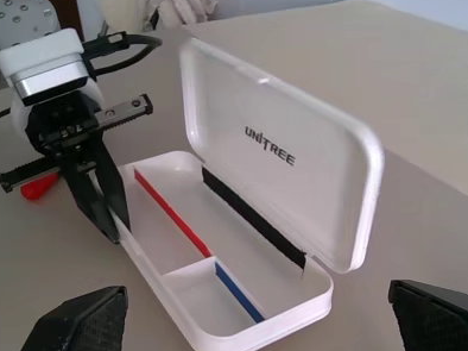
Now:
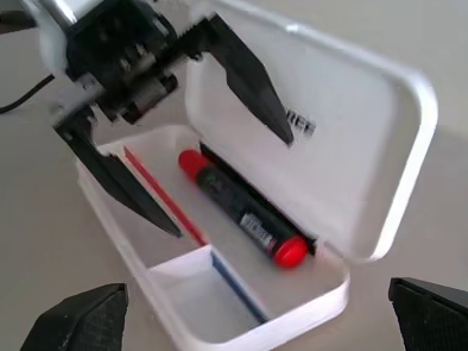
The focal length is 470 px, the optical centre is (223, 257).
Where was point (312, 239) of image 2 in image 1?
[303, 253]
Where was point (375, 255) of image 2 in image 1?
[352, 268]
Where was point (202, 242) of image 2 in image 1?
[207, 253]
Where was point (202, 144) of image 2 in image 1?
[204, 168]
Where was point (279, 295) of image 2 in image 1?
[274, 299]
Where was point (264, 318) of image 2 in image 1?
[261, 317]
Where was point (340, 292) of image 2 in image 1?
[325, 297]
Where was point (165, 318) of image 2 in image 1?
[177, 317]
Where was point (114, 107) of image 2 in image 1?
moved
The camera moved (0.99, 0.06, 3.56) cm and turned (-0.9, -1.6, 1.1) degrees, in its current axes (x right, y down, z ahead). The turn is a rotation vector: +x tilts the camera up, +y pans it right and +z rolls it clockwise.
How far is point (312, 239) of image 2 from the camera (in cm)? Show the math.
In image 1: (303, 253)
Lens distortion: small
With the camera's turn undone = (303, 253) rotated by (0.9, 1.6, -1.1) degrees = (316, 244)
Disparity in y = 244 - 239 = 5 px, too small to triangulate
Estimated depth ~ 24.0 cm
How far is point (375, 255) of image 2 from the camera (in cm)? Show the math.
In image 1: (352, 268)
Lens distortion: small
With the camera's turn undone = (352, 268) rotated by (0.9, 1.6, -1.1) degrees = (366, 258)
Disparity in x = 366 - 375 = -9 px, too small to triangulate
Estimated depth ~ 21.0 cm
